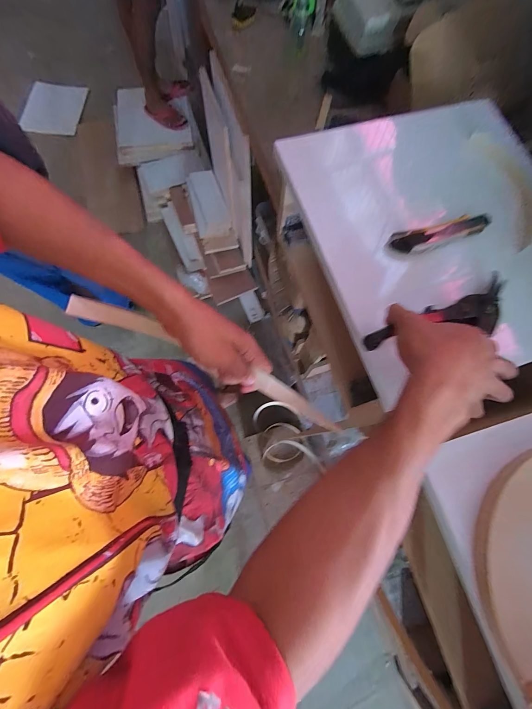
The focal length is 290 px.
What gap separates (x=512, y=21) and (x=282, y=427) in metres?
1.246

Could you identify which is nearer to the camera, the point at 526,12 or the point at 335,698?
the point at 526,12

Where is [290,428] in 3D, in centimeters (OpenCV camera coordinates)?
(10.1, 30.3, 117.0)

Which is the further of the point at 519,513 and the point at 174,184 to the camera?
the point at 174,184

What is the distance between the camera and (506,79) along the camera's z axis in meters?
0.710

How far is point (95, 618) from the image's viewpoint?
0.579 ft

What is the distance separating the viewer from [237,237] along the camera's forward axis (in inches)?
56.40

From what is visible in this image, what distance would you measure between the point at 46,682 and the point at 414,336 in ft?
1.096

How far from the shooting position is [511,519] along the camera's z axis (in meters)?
0.340

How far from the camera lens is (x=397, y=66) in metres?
0.767

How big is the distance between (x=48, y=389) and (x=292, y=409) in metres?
1.047

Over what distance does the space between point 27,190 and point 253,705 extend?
1.412 ft

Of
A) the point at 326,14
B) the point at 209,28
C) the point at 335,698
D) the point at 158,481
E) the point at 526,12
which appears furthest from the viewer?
the point at 335,698

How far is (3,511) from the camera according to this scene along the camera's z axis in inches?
6.22

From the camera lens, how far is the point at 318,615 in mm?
182

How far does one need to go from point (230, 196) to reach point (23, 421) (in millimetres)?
1410

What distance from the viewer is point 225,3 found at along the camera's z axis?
36.26 inches

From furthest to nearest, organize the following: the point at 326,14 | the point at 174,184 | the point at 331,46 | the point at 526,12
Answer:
the point at 174,184, the point at 326,14, the point at 331,46, the point at 526,12

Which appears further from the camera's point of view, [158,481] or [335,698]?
[335,698]

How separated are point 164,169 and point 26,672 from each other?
1951 millimetres

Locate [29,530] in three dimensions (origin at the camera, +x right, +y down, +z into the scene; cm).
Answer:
(-13.4, 10.0, 16.3)

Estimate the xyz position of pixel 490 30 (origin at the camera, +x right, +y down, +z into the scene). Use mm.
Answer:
(490, -708, 629)

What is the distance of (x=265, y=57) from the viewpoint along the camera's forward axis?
0.864 metres
